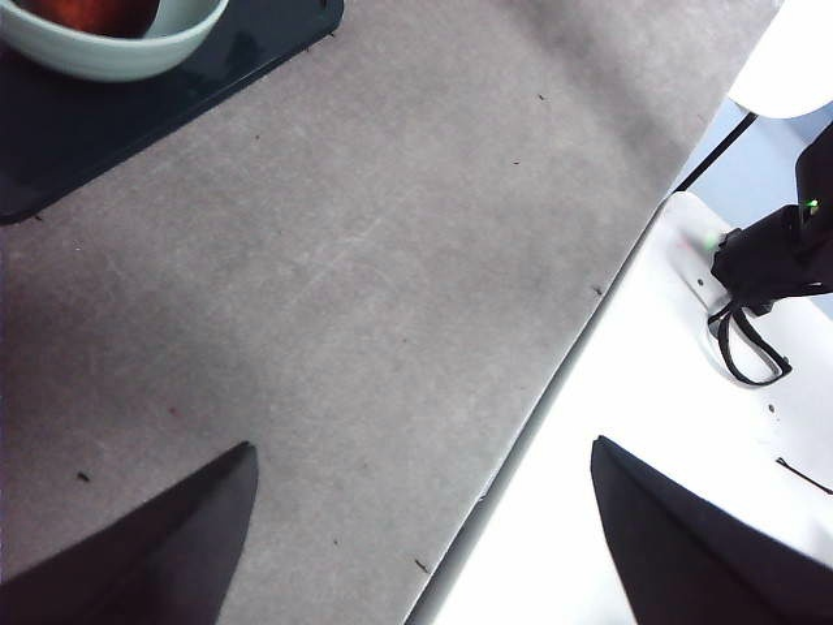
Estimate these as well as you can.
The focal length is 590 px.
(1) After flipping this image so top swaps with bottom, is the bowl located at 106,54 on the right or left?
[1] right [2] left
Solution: 2
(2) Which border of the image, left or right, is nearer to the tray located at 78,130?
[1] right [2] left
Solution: 2
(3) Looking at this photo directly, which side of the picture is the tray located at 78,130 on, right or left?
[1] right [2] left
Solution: 2
